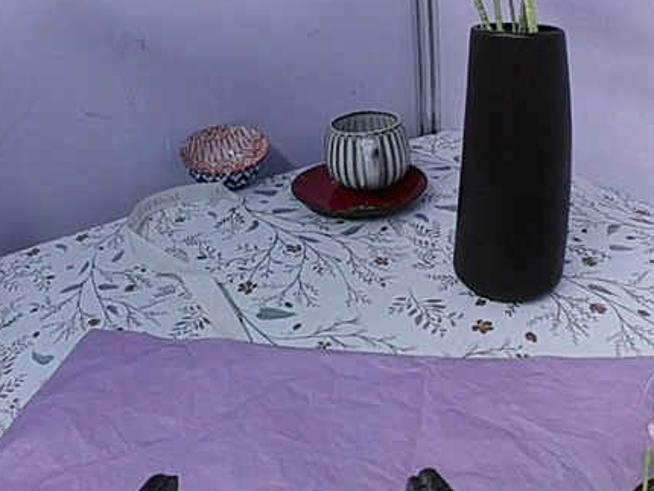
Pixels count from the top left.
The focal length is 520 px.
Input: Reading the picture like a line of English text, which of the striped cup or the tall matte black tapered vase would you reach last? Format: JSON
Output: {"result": "the tall matte black tapered vase"}
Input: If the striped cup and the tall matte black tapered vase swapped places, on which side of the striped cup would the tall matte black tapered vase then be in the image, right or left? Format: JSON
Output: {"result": "left"}
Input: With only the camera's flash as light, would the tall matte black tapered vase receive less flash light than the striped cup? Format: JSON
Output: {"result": "no"}
